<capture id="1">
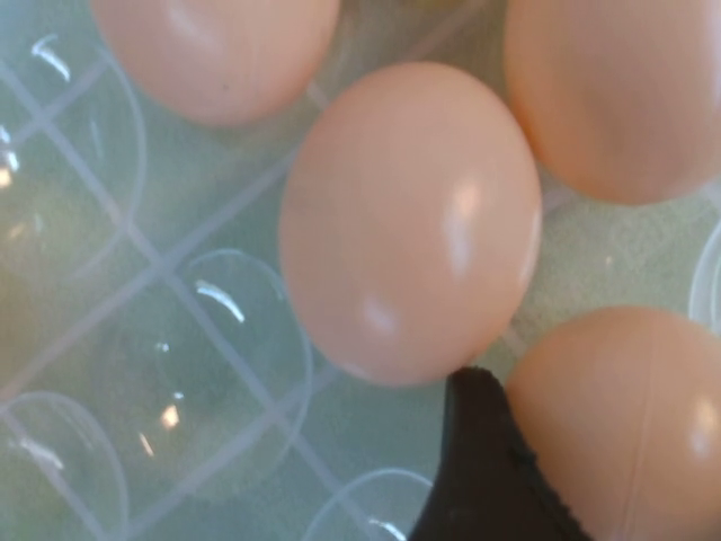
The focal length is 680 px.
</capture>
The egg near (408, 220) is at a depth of 10.5 cm.
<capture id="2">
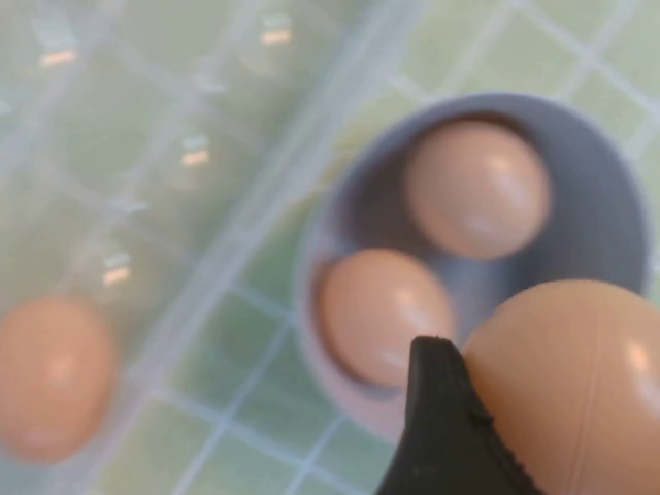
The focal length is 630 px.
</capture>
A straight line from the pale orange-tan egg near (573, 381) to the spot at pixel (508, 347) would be 1.2 cm long.
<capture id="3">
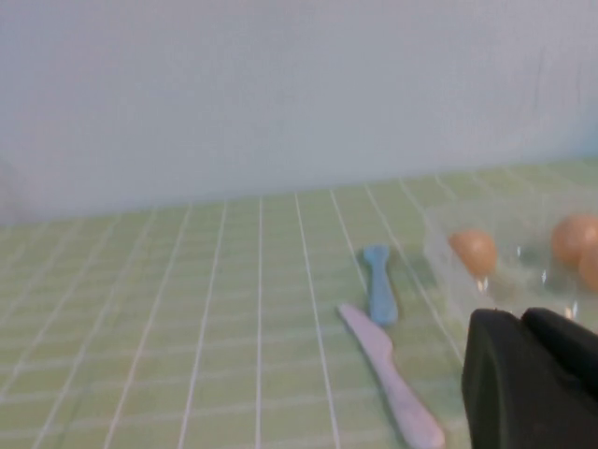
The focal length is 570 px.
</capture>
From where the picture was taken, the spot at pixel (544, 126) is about 74.3 cm away.
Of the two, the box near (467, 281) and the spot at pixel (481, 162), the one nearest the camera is the box near (467, 281).
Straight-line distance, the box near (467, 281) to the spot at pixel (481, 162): 43.0 cm.
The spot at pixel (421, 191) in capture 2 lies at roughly 20.9 cm from the camera.
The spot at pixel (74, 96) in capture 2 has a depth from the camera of 22.1 cm.
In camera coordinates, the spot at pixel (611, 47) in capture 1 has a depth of 10.0 cm.
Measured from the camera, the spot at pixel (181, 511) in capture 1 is 14.9 cm away.
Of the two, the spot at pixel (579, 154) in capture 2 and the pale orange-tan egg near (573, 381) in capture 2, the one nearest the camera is the pale orange-tan egg near (573, 381) in capture 2.
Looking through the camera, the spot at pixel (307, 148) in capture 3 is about 71.4 cm away.
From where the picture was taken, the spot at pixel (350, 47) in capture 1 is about 14.2 cm away.
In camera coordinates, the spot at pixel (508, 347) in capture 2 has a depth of 11.1 cm.
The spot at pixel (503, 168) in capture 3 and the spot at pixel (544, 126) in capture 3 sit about 7.9 cm from each other.
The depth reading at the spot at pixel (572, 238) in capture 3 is 47.9 cm.
